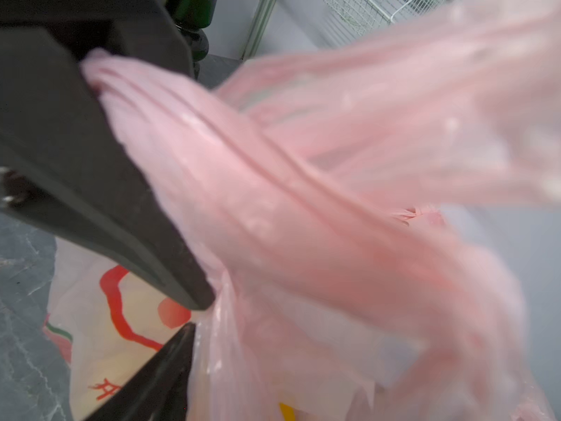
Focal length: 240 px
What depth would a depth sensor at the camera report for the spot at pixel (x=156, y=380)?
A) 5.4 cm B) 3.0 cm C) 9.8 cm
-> A)
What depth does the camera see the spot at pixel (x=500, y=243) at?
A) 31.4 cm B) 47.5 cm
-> B)
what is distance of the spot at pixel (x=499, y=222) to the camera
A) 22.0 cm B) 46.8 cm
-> B)
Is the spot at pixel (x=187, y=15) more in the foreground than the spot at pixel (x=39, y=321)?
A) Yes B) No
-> B)
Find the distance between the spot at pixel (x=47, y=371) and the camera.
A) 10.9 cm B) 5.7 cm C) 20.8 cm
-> C)
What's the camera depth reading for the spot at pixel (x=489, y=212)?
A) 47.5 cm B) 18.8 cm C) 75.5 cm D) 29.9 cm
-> A)
